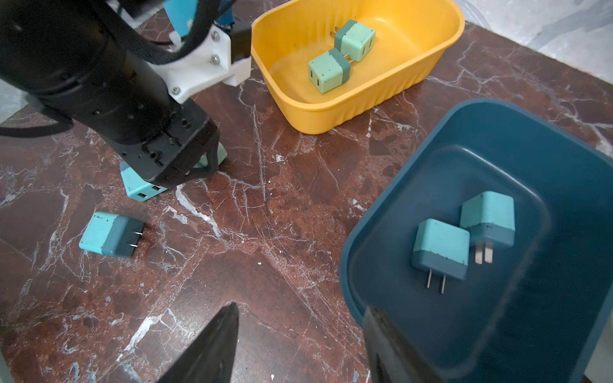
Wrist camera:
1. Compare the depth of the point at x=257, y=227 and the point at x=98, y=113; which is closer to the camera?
The point at x=98, y=113.
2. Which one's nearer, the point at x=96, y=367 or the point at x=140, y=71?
The point at x=140, y=71.
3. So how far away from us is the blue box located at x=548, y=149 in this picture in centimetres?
21 centimeters.
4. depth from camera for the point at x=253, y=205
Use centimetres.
26 centimeters.
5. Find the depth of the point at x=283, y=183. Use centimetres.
27 centimeters.
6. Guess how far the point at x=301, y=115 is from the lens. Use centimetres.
24 centimeters.
